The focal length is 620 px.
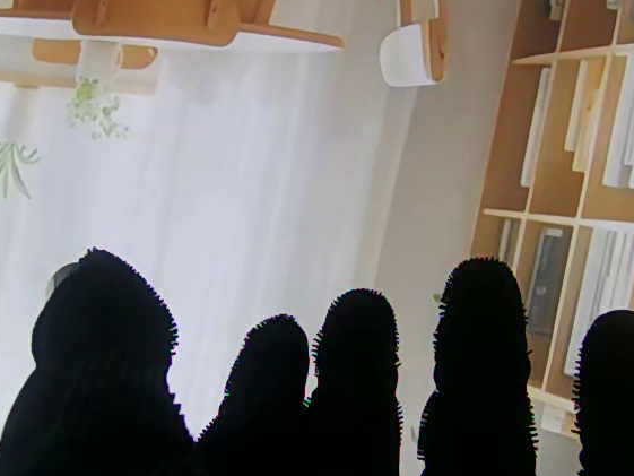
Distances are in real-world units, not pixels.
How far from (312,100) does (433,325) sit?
0.201 meters

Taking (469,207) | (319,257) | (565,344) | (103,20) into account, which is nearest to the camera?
(565,344)

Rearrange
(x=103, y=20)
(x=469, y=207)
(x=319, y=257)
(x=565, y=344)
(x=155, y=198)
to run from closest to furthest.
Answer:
(x=565, y=344)
(x=469, y=207)
(x=319, y=257)
(x=155, y=198)
(x=103, y=20)

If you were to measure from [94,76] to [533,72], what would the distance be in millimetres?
377

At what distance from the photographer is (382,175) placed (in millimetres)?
474

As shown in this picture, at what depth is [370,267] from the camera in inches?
18.51

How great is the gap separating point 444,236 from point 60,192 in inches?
13.71

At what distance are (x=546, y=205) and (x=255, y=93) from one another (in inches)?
9.68

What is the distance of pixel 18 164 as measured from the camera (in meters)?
0.592

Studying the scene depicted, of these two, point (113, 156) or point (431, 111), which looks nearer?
point (431, 111)

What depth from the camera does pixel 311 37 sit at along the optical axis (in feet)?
1.643

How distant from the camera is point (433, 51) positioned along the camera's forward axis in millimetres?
473

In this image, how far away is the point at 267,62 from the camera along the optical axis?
1.686 ft

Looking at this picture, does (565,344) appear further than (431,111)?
No

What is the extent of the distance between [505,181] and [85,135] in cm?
36.8

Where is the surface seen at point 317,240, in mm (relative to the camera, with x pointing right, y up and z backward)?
(1, -2, -485)

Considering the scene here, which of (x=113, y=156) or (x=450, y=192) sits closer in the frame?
(x=450, y=192)

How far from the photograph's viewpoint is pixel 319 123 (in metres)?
0.495

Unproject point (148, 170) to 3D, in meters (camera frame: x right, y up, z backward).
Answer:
(-0.144, 0.057, -0.539)

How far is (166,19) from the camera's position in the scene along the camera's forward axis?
1.797 ft

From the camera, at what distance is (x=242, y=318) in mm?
501

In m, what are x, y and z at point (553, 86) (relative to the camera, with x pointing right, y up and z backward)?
(0.170, 0.108, -0.444)

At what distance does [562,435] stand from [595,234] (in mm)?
144
